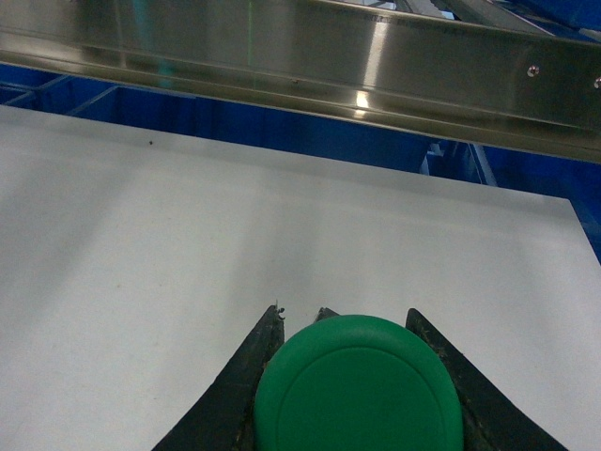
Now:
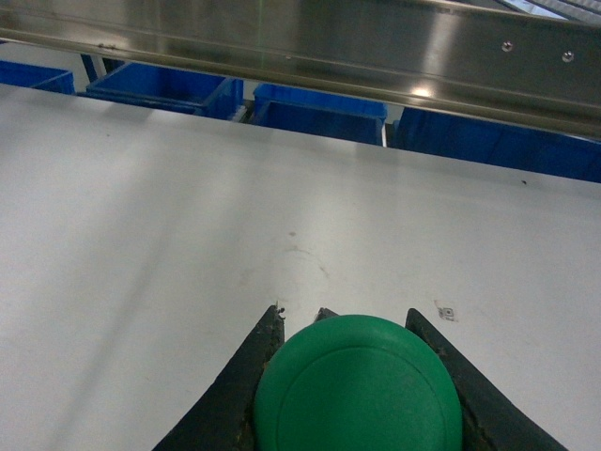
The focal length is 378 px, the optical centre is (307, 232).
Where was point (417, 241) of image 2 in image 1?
[241, 217]
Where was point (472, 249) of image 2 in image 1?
[298, 224]
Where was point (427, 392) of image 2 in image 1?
on the gripper
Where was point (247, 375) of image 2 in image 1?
on the gripper
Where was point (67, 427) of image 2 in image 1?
out of view
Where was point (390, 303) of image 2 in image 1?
[188, 274]
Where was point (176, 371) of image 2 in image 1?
out of view
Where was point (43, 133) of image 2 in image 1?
out of view
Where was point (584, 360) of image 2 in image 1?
hidden
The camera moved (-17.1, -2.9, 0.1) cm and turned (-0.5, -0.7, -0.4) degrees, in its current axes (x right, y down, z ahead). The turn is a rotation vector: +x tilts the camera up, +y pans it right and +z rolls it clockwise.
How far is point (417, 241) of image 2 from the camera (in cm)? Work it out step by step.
Same point in image 1: (241, 217)
Lens distortion: small
With the camera's turn undone = (241, 217) rotated by (0.5, 0.7, 0.4) degrees = (246, 213)
Disparity in x = 246 − 417 = -171 px
Pixels from centre = 246 − 307 = -61 px
Depth = (focal length × move right − pixels from centre × move ahead) ÷ disparity = (378 × (-17.1) − (-61) × 0.1) ÷ (-171) = (-6463.8 − (-6.1)) ÷ (-171) = -6457.7 ÷ (-171) = 37.8 cm
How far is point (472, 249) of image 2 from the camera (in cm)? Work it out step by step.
Same point in image 1: (298, 224)
Lens distortion: small
With the camera's turn undone = (298, 224) rotated by (0.5, 0.7, 0.4) degrees = (303, 221)
Disparity in x = 303 − 472 = -169 px
Pixels from centre = 303 − 307 = -4 px
Depth = (focal length × move right − pixels from centre × move ahead) ÷ disparity = (378 × (-17.1) − (-4) × 0.1) ÷ (-169) = (-6463.8 − (-0.4)) ÷ (-169) = -6463.4 ÷ (-169) = 38.2 cm
